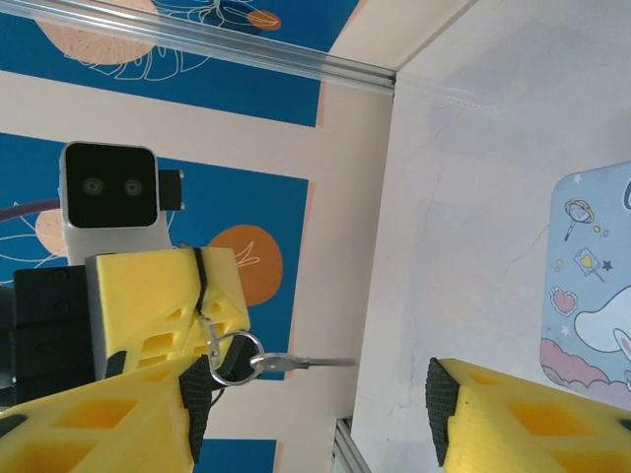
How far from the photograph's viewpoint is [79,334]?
0.164 m

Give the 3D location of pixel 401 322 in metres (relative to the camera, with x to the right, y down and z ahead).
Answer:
(0.138, 0.136, 0.595)

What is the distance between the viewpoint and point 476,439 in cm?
6.7

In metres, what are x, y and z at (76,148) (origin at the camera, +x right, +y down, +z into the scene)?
(-0.110, -0.041, 0.179)

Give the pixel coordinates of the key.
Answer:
[296, 362]

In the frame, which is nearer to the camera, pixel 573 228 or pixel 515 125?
pixel 573 228

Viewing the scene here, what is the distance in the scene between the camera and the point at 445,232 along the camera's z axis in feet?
1.666

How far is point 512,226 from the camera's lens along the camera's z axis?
0.388 meters

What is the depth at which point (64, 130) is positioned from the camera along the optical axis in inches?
27.25

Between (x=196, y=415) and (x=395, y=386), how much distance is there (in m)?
0.559

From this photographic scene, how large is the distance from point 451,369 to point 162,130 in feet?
2.474

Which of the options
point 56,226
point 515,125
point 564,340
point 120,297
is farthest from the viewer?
point 56,226

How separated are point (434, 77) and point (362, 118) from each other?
239mm

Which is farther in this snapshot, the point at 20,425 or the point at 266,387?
the point at 266,387

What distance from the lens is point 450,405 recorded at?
0.260 feet

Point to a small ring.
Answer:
(232, 358)

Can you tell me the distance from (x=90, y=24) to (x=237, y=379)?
0.766m

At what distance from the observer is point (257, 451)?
2.571 ft

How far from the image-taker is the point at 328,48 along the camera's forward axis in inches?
29.34
